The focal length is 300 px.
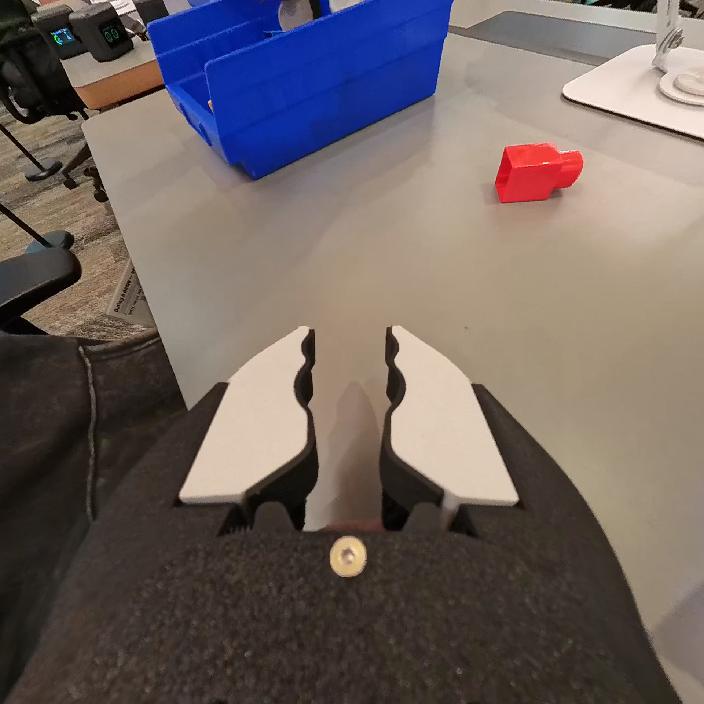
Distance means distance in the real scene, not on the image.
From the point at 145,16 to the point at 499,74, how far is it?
2.033 ft

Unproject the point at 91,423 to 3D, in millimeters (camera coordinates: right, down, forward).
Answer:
(-228, 63, 259)

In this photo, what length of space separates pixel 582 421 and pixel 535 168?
198mm

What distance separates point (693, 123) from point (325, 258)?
366mm

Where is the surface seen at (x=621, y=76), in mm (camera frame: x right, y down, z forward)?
(305, -311, 334)

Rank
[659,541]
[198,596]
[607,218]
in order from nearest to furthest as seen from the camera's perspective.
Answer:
[198,596]
[659,541]
[607,218]

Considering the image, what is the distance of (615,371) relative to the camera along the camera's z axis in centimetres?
17.4

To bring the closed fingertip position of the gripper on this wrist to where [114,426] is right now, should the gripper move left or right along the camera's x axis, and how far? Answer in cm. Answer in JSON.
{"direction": "left", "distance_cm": 20.9}

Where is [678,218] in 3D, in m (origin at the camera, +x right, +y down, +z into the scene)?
(0.250, -0.102, 0.226)

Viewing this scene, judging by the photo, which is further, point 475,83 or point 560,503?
point 475,83

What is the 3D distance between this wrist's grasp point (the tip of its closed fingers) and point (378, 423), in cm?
6.5

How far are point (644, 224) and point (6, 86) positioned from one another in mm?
2539

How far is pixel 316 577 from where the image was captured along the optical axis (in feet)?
0.153

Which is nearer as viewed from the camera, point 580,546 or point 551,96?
point 580,546

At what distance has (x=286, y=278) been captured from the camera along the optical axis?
9.84 inches

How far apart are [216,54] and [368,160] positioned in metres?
0.262

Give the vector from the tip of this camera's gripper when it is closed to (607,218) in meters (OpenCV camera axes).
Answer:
(0.205, -0.097, 0.092)

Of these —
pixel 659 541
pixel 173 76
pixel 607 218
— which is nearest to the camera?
pixel 659 541

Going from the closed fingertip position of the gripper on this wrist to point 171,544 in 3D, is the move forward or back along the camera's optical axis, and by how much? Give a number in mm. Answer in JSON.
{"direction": "back", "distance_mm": 89}

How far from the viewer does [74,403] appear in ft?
0.878

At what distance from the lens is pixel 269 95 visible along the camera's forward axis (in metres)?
0.278

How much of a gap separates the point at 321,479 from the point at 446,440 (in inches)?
4.39

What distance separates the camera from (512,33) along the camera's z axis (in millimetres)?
449

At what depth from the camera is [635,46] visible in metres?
0.375

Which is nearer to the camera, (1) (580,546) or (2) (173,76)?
(1) (580,546)

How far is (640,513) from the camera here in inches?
5.48

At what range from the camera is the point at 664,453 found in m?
0.150
